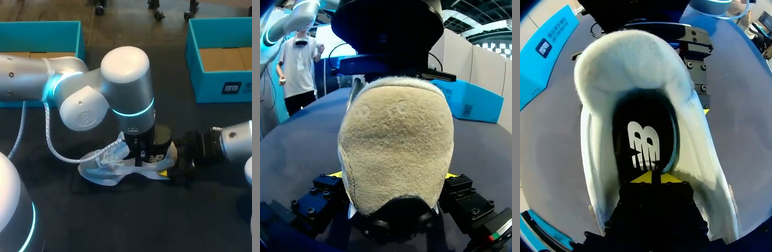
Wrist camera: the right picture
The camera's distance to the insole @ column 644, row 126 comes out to 0.097 metres.
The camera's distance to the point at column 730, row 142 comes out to 0.128 metres.
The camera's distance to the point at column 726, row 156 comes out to 0.126 metres.
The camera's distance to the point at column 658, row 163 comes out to 0.100 metres.
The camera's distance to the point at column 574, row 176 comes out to 0.146 metres.
